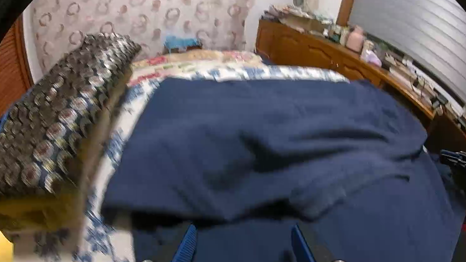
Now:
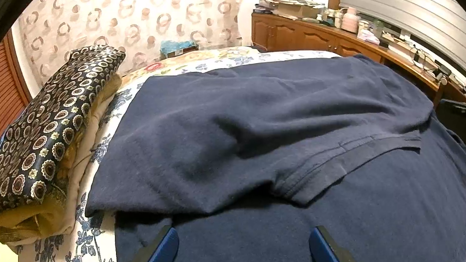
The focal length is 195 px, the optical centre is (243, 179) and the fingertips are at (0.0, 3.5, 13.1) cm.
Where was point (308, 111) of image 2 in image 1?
[318, 135]
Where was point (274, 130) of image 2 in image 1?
[289, 150]
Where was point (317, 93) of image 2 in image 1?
[325, 118]
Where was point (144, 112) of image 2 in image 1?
[164, 114]
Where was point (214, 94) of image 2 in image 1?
[232, 106]
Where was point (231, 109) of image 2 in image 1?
[250, 124]
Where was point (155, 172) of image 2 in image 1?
[179, 177]
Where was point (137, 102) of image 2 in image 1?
[156, 102]
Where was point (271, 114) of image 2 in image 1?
[286, 134]
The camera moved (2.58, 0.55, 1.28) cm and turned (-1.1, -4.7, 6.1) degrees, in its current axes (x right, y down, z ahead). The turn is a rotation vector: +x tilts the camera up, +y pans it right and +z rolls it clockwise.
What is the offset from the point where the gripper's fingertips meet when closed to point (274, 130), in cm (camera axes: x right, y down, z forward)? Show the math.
In image 1: (289, 150)
Lens distortion: small
With the camera's turn undone = (289, 150) rotated by (1.1, 4.7, -6.1) degrees = (303, 140)
Disparity in x = 303 - 274 = 29 px
Pixels from centre = 303 - 243 = 60 px
Depth = (focal length * move right - pixels from centre * move ahead) / disparity = (195 * 2.58 - 60 * 1.28) / 29 = (503.1 - 76.8) / 29 = 426.3 / 29 = 14.7 cm
Right of the camera = (x - centre x) * depth / focal length = (274 - 243) * 14.7 / 195 = 2.3 cm
Down from the camera = (y - centre y) * depth / focal length = (130 - 179) * 14.7 / 195 = -3.7 cm
From the fingertips = (right, down, depth) - fingertips = (2.3, -3.7, 14.7) - (0.0, 3.5, 13.1) = (2.3, -7.2, 1.6) cm
Is that point where the fingertips would close? no
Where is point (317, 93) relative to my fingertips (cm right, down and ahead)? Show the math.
In image 1: (325, 118)
Lens distortion: significant, but it mostly cancels in the depth
With the camera's turn undone = (325, 118) rotated by (1.1, 4.7, -6.1) degrees = (338, 102)
Disparity in x = 338 - 317 = 21 px
Pixels from centre = 338 - 243 = 95 px
Depth = (focal length * move right - pixels from centre * move ahead) / disparity = (195 * 2.58 - 95 * 1.28) / 21 = (503.1 - 121.6) / 21 = 381.5 / 21 = 18.2 cm
Right of the camera ~ 7.8 cm
Down from the camera ~ -9.0 cm
From the fingertips = (right, down, depth) - fingertips = (7.8, -9.0, 18.2) - (0.0, 3.5, 13.1) = (7.8, -12.5, 5.1) cm
Is that point where the fingertips would close? no
